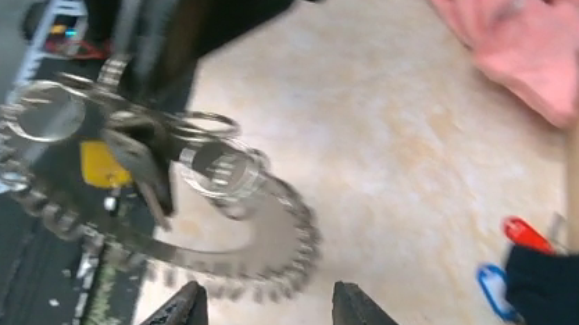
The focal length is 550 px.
Along the gripper's pointing direction, the red-tagged key lies ahead of the fingertips by 8.3 in.
With the gripper as reference, the blue tag sits to the right.
The axial distance from the jaws to the blue tag is 6.8 in.
The TCP must translate sideways to align with the red-tagged key, by 8.1 in right.
